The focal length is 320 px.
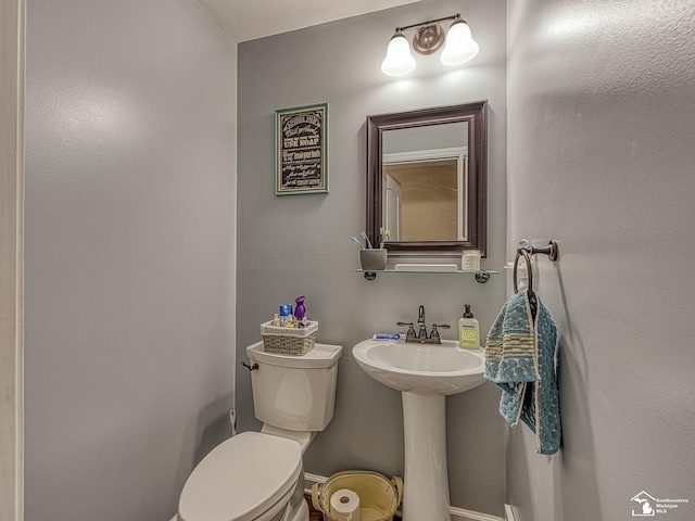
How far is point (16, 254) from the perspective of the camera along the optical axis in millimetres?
424

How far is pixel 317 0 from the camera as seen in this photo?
1575 millimetres

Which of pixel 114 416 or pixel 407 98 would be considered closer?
pixel 114 416

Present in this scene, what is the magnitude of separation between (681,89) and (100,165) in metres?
1.47

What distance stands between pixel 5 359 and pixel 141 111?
120cm

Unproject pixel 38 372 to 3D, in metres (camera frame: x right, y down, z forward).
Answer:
(-0.91, 0.33, 0.96)

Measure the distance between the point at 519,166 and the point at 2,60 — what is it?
1.34 metres

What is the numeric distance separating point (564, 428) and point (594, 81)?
70 cm

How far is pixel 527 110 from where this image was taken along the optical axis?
1.09 meters

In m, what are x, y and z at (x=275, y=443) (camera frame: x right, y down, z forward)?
(-0.30, 0.76, 1.35)

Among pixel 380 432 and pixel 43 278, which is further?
pixel 380 432

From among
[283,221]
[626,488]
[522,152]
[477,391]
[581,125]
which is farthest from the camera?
[283,221]

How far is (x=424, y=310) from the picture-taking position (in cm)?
155

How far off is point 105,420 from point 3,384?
0.94m

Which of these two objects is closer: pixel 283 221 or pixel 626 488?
pixel 626 488

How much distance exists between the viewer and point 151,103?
52.7 inches

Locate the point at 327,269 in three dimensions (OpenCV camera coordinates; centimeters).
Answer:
(-11, 5, 172)

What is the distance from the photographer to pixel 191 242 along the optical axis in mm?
1561

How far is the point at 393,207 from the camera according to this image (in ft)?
5.26

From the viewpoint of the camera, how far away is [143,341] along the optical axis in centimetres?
131

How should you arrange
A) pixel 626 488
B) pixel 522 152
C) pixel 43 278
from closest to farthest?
pixel 626 488, pixel 43 278, pixel 522 152

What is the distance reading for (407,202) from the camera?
5.20 ft

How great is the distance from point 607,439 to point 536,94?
91 cm
